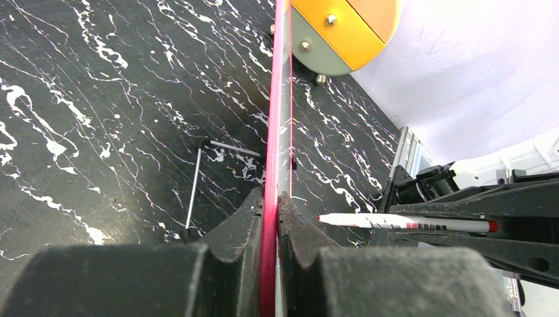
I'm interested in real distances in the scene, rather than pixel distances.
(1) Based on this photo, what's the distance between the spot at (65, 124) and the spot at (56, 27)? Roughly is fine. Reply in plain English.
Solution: Estimated: 15 centimeters.
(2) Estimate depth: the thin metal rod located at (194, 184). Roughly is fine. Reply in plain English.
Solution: About 39 centimeters from the camera.
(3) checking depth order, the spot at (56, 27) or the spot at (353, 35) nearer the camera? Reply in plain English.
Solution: Going with the spot at (56, 27).
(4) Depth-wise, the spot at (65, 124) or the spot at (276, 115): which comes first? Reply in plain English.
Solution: The spot at (276, 115).
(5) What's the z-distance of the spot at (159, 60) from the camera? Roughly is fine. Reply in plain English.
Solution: It's roughly 44 centimeters from the lens.
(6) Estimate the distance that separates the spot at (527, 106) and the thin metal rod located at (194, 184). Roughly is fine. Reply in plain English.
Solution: approx 81 centimeters
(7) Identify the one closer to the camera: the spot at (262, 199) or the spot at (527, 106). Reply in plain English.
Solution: Should be the spot at (262, 199).
